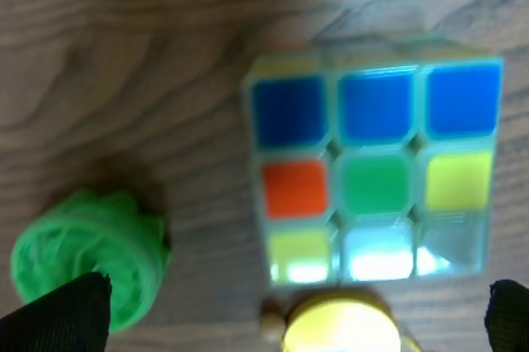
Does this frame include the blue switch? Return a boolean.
False
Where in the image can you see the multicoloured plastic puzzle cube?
(374, 172)
